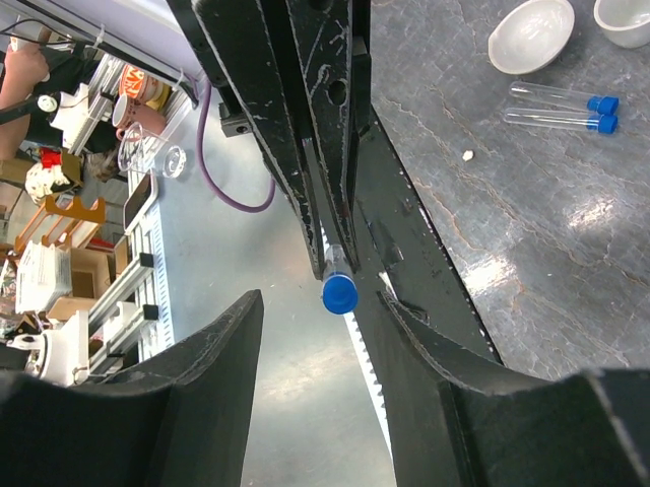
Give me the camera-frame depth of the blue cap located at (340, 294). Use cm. Around 14.4 centimeters.
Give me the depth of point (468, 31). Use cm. Around 38.9 centimeters.
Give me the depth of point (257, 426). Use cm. Around 47.9 centimeters.
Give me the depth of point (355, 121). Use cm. Around 20.1 centimeters.
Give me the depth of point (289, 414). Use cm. Around 44.7 centimeters.
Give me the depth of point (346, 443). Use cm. Around 39.0 centimeters.
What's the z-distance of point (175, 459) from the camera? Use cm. Looks like 6.3 centimeters.
